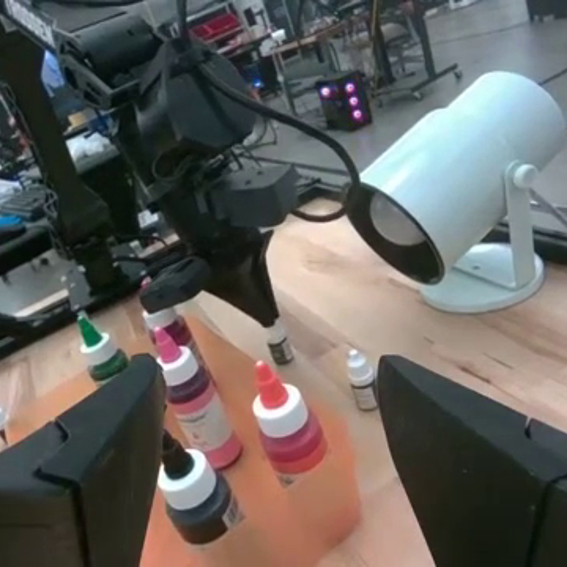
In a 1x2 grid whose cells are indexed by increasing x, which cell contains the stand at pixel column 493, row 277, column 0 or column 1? column 1
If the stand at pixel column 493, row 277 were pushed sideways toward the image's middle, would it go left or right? left
